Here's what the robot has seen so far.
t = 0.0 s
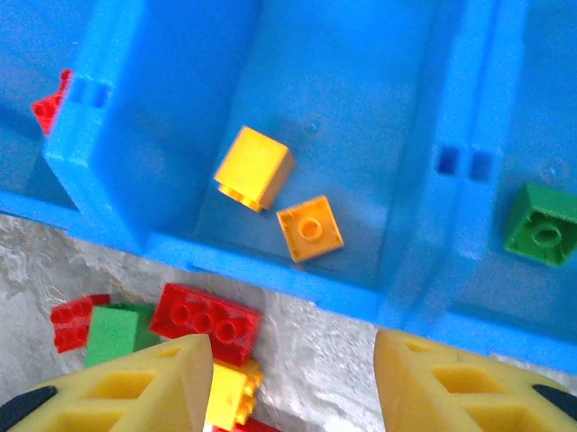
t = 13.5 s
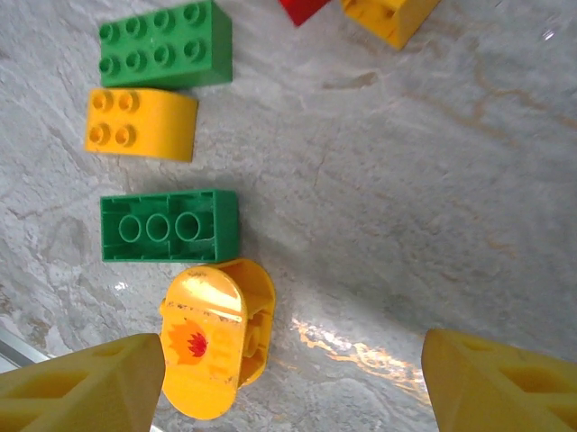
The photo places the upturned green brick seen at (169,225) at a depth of 15.8cm.
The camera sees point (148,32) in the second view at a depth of 16.4cm.
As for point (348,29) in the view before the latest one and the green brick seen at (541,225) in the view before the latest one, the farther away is point (348,29) in the view before the latest one.
